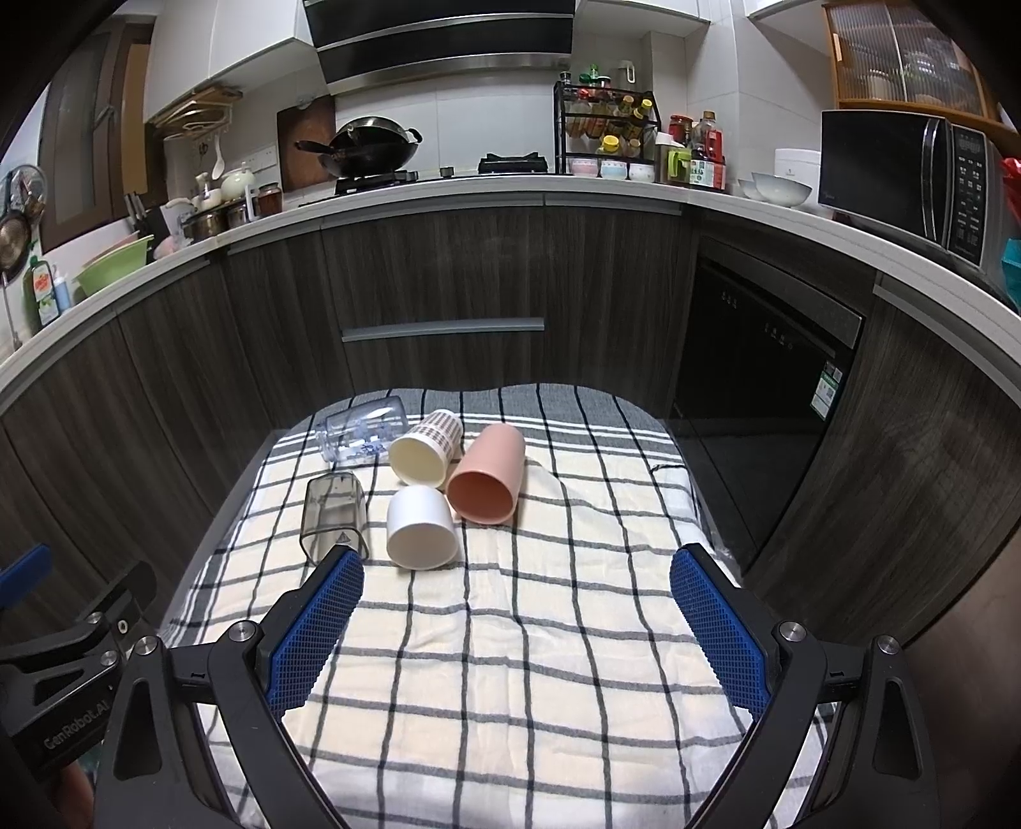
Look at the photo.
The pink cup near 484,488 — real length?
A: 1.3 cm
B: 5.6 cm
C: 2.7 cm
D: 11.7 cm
D
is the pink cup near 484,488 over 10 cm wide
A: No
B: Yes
A
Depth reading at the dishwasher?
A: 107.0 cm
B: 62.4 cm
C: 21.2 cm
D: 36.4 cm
B
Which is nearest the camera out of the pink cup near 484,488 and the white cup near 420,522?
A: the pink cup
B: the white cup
B
